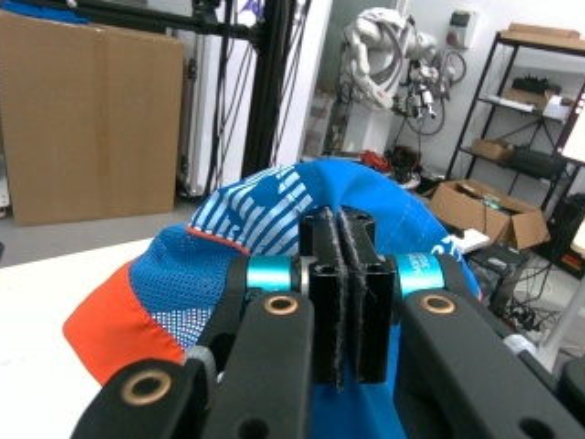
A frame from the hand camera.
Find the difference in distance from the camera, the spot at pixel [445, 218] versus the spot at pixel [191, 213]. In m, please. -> 0.33m
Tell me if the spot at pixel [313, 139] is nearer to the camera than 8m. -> yes
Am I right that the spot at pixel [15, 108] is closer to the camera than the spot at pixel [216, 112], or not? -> no
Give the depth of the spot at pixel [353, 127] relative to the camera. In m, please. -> 3.25m
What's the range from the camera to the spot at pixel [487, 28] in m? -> 3.08m
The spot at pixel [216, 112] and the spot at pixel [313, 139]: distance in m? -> 2.00m
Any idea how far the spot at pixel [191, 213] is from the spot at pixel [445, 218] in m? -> 1.56m
